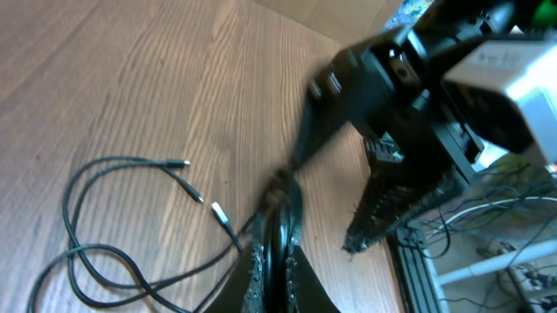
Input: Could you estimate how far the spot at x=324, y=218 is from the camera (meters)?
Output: 0.458 m
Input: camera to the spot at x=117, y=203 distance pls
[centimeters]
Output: 33.0 cm
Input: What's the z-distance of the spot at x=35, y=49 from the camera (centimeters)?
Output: 39.4 cm
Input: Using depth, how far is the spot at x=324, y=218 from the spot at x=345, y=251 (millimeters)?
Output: 59 mm
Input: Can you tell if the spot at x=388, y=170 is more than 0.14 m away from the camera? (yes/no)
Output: Yes
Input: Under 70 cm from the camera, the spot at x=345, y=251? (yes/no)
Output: Yes
